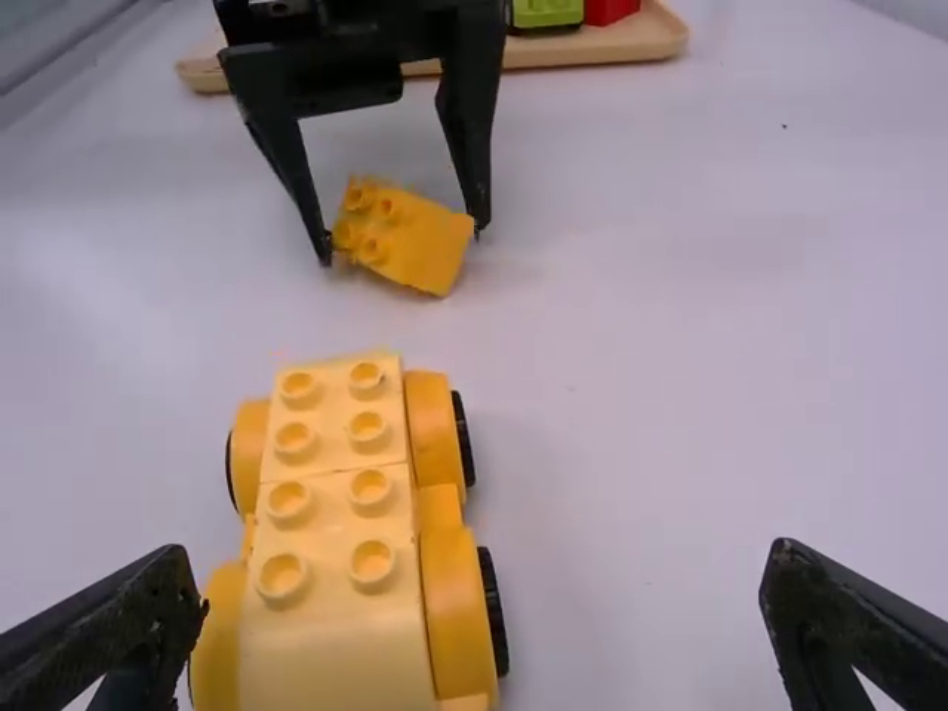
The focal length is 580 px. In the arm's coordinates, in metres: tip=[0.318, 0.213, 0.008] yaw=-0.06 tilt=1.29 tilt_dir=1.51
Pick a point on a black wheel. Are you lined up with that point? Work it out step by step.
Black wheel: at (492, 593)
Spot straight below the gripper: (483, 622)
Gap right in the image ≈ 0.002 m
Gap up in the image ≈ 0.008 m
Image right, in the arm's axes = (cos(yaw), sin(yaw)) = (cos(-0.06), sin(-0.06)) = (0.998, -0.060)
Image up, in the arm's axes = (-sin(yaw), cos(yaw)) = (0.060, 0.998)
Move = gap right * image right + gap up * image up = 0.002 * (0.998, -0.060) + 0.008 * (0.060, 0.998) = (0.002, 0.008) m
New position = tip + move = (0.318, 0.213) + (0.002, 0.008) = (0.320, 0.221) m
Distance to move = sqrt(0.002^2 + 0.008^2) = 0.008 m
Lined up (within 0.02 m)? 0.008 < 0.02, so yes
